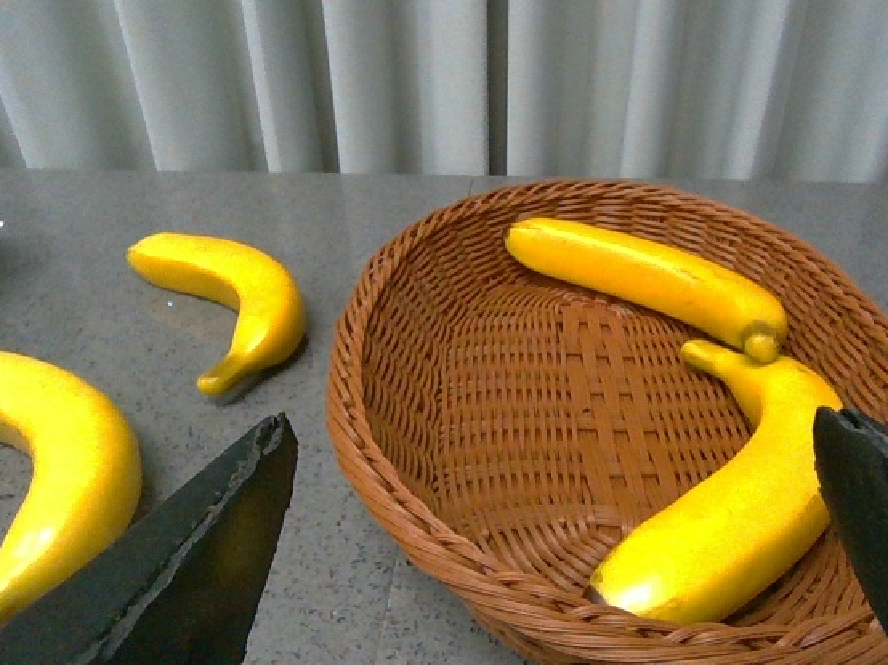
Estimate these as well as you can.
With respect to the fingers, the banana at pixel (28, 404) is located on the left.
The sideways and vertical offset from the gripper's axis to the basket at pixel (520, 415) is 1.0 cm to the right and 15.0 cm down.
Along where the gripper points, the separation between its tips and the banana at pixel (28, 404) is 15.0 cm.
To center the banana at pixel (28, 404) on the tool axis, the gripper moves 21.9 cm to the left and 12.4 cm down.
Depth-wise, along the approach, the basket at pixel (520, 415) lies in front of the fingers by 17.3 cm.
